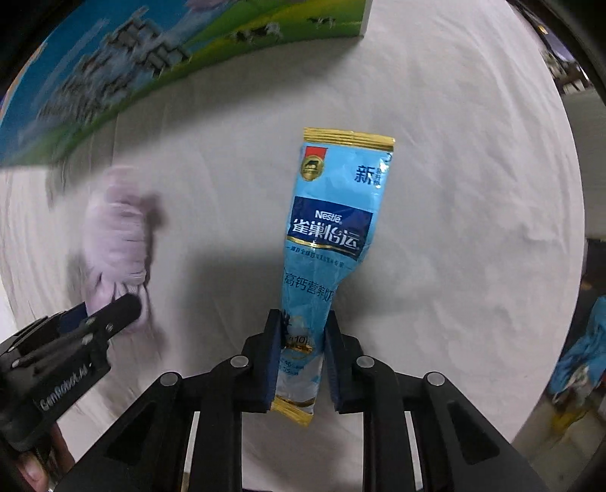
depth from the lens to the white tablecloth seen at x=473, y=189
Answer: Around 100 mm.
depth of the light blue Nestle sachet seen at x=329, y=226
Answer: Around 83 mm.
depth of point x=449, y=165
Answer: Around 101 mm.
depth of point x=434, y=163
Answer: Around 102 mm.
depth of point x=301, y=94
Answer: Around 111 mm.
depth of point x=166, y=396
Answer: Around 52 mm.
